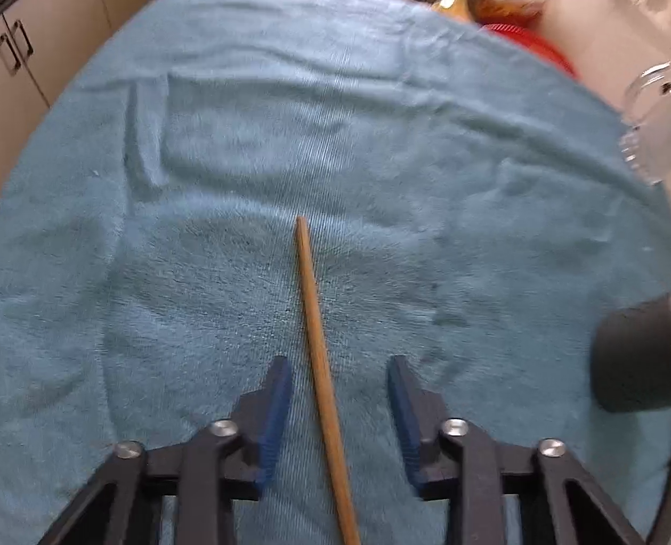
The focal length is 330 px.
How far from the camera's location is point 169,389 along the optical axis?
12.6cm

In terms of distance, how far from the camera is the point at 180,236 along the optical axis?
0.494 feet

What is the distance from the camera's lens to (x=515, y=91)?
244 millimetres

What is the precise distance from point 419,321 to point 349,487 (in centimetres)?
8.6

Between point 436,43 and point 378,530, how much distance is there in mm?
374

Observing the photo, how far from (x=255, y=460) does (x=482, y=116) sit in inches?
10.28

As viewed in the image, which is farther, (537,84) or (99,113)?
(537,84)

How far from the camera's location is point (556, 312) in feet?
0.56

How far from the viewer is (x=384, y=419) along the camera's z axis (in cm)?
13.7

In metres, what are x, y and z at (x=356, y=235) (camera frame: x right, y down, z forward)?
(0.011, -0.019, 0.165)

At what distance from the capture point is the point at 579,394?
0.509 ft

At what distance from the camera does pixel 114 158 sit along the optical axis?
15.9 cm

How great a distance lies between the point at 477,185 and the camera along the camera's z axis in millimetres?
191

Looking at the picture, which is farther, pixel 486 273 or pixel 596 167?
pixel 596 167

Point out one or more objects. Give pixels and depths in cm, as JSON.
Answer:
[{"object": "single wooden chopstick", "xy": [323, 373], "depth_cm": 13.8}, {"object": "blue cloth", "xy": [235, 192], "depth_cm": 16.3}]

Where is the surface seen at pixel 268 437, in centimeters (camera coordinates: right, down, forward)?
(-1.8, 4.3, 7.6)

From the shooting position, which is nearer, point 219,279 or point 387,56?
point 219,279

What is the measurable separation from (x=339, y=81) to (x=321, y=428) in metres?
0.22
